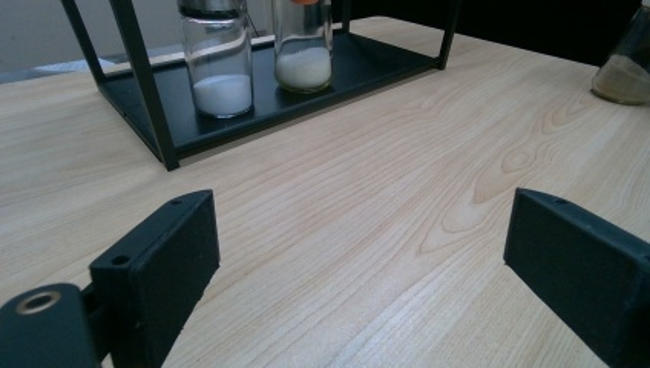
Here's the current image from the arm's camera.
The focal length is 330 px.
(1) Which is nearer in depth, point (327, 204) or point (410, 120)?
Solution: point (327, 204)
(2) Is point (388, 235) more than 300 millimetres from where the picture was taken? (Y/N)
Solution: N
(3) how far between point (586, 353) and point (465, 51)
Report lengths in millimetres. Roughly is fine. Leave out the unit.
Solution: 521
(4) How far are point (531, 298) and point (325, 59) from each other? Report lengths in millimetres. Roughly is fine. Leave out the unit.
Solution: 292
